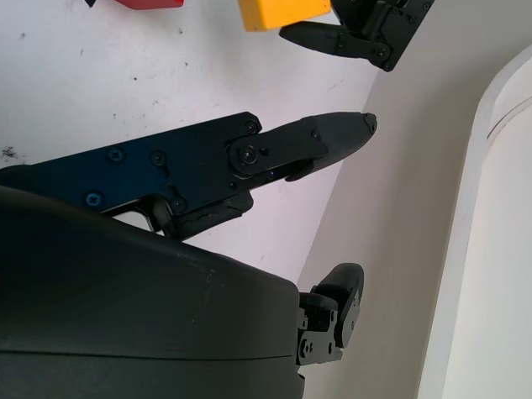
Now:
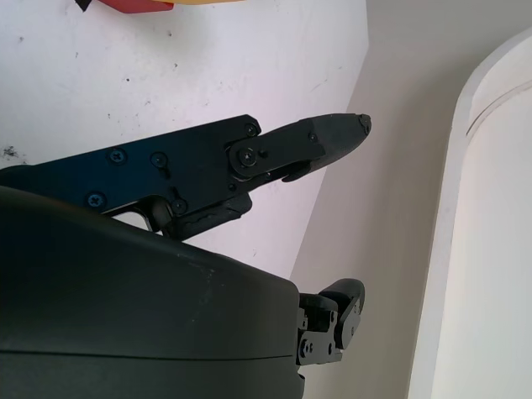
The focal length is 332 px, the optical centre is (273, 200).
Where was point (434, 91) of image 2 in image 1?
[454, 93]
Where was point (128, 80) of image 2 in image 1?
[135, 79]
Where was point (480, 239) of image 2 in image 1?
[497, 249]
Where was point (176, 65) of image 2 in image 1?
[186, 64]
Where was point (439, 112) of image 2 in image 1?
[459, 116]
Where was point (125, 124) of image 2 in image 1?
[131, 125]
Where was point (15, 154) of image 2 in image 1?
[14, 155]
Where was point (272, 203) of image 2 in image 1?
[282, 206]
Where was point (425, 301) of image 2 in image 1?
[437, 311]
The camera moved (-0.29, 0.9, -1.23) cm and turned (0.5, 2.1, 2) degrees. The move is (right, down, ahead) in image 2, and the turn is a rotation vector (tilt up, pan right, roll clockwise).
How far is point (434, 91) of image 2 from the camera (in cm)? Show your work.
In image 1: (454, 93)
Lens distortion: small
With the camera's turn undone = (454, 93) rotated by (-0.5, -2.1, -2) degrees = (434, 92)
Shift in y = 92 - 91 = 1 px, too small to triangulate
Depth by eye ≈ 100.4 cm
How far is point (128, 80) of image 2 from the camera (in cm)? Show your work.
In image 1: (135, 79)
Lens distortion: small
With the camera's turn undone = (135, 79) rotated by (-0.5, -2.1, -2) degrees = (117, 85)
Shift in x = 117 - 128 = -11 px
Pixels from centre = 117 - 273 = -156 px
Depth = (focal length · move right - pixels from centre · move ahead) / shift = (332 · (-0.29) - (-156) · (-1.23)) / (-11) = (-96.28 - 191.88) / (-11) = -288.16 / (-11) = 26.2 cm
